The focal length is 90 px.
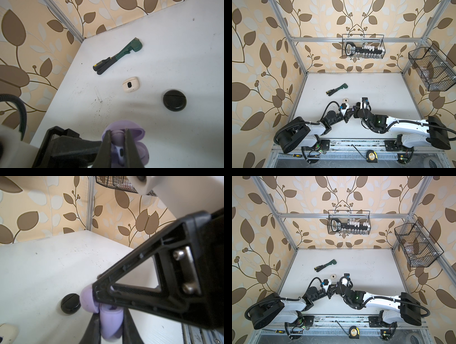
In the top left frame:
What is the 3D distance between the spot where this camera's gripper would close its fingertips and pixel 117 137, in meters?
0.003

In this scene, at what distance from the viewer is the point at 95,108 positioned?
35.5cm

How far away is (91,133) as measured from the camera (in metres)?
0.32

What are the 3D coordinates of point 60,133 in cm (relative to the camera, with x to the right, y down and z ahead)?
(-7.7, 6.9, 14.8)

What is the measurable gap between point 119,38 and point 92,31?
0.30 meters

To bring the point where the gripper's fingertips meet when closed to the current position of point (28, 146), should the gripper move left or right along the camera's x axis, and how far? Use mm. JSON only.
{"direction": "left", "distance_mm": 98}

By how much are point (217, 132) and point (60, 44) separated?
0.80 meters

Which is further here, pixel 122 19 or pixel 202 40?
pixel 122 19

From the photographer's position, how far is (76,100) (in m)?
0.43

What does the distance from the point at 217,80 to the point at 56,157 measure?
331 mm

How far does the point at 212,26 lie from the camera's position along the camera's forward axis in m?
0.27

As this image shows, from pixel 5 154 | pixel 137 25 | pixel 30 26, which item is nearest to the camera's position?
pixel 5 154

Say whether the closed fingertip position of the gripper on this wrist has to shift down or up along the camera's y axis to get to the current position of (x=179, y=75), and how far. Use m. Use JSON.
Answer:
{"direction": "up", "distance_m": 0.069}

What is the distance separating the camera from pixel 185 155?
182mm

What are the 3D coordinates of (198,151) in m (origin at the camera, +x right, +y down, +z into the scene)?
(0.166, 0.121, 0.174)

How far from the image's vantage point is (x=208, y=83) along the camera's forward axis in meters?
0.21

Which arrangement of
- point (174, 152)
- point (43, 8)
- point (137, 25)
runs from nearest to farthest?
1. point (174, 152)
2. point (137, 25)
3. point (43, 8)

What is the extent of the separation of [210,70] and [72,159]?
331mm

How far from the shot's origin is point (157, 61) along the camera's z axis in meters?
0.31

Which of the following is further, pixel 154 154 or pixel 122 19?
pixel 122 19

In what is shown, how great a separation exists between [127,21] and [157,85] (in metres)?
0.45

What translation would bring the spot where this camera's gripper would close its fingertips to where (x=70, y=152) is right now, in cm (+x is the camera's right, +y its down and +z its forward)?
(-5.0, 2.3, 1.4)

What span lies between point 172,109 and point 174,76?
0.314ft

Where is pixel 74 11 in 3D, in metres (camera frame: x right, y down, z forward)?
(-0.234, -0.429, 0.595)

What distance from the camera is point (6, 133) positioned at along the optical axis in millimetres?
77

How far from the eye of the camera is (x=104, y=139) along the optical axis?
0.08 meters

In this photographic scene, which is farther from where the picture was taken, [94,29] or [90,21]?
[94,29]
